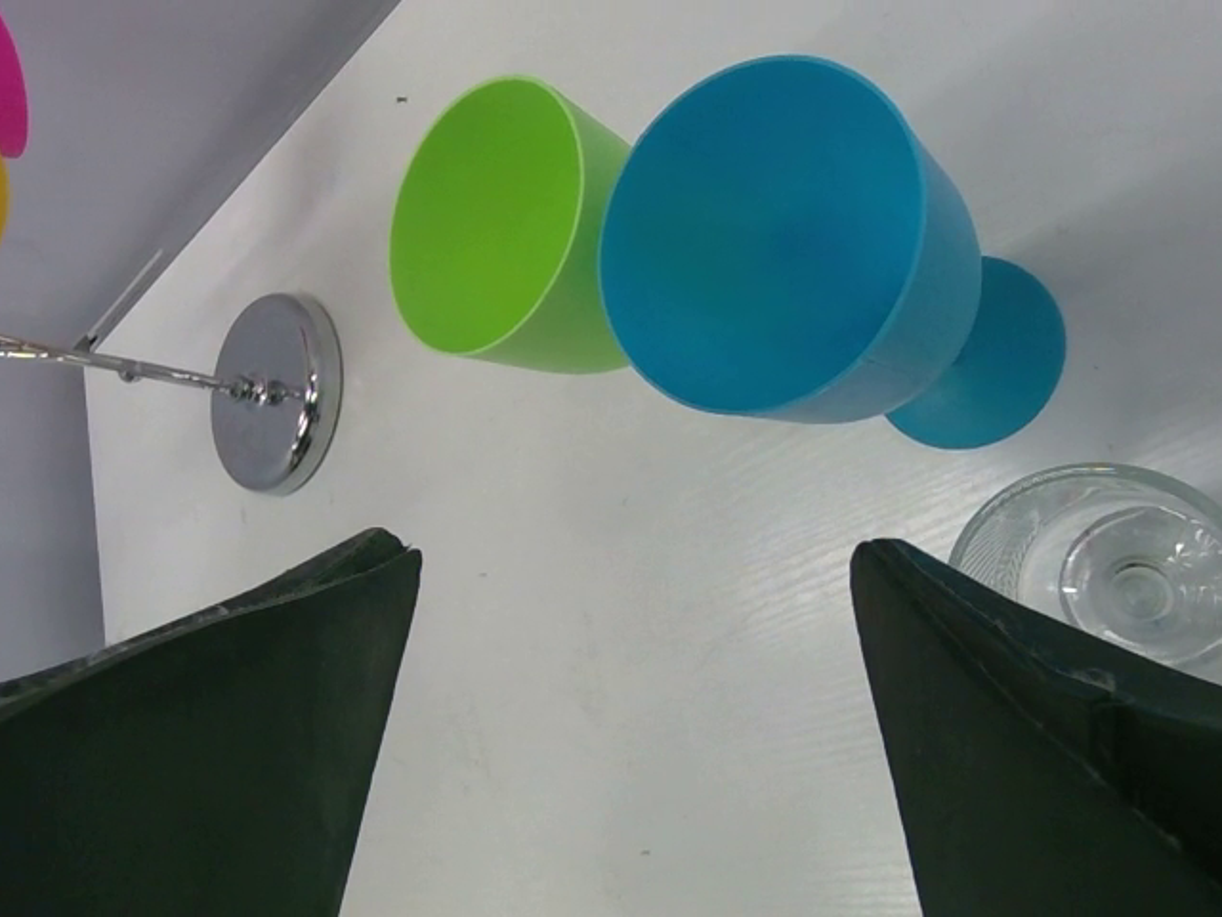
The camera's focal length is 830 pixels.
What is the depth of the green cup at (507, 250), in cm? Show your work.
Actual size ≈ 8.4 cm
Endpoints: (506, 363), (511, 76)
Apparent size = sqrt((511 - 506)^2 + (363 - 76)^2) = 287 px
Depth = focal length * actual size / apparent size = 830 * 8.4 / 287 = 24.3 cm
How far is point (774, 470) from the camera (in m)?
0.36
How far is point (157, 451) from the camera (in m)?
0.72
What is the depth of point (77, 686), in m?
0.08
